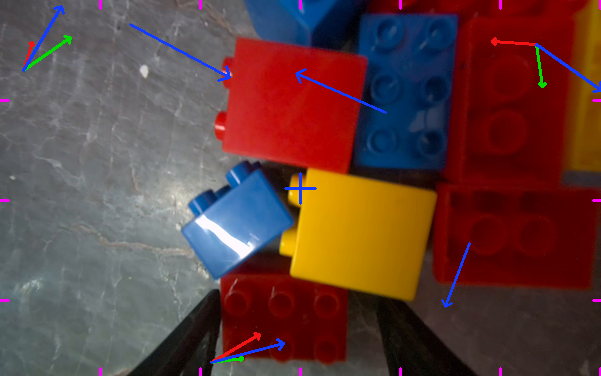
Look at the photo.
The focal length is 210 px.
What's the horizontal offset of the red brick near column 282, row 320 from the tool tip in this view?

6 millimeters to the left, roughly.

